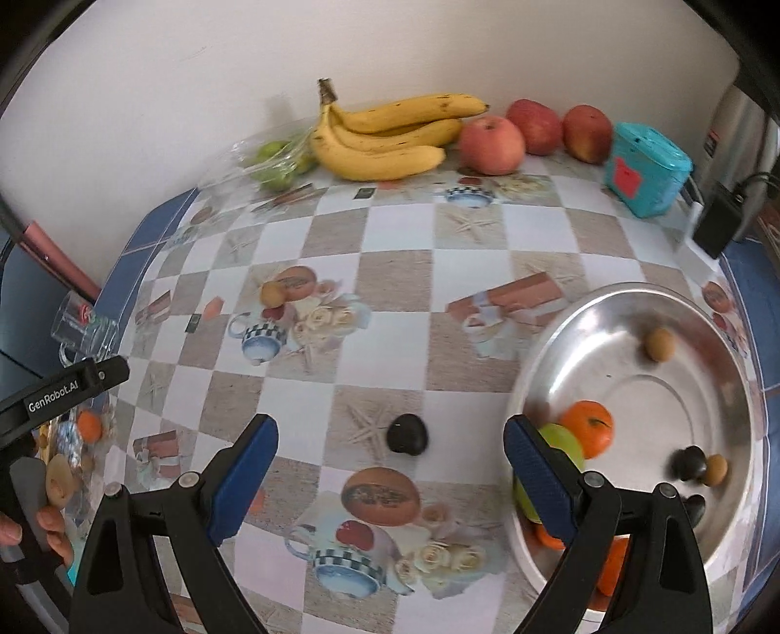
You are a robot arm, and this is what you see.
**After releasing the green fruit at (x=559, y=437), which way in the camera image should the wrist move to get to the dark round fruit at (x=407, y=434), left or right?**
Left

**Should the camera swing right or left to bring the steel bowl at (x=615, y=318) toward the centre of the view?**
Right

**From which side should air be blown at the green fruit at (x=559, y=437) to move it toward the photo's middle, right or left?**
Right

